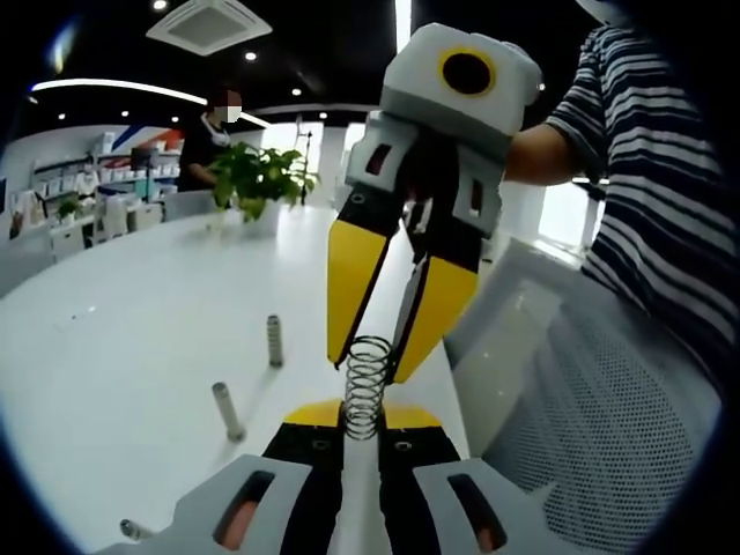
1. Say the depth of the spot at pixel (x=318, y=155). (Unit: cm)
422.1 cm
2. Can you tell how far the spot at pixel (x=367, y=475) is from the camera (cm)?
14.0 cm
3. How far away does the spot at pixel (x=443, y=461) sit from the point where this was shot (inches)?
2.2 in
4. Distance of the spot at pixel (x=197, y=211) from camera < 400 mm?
No
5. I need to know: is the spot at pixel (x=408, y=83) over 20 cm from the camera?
No
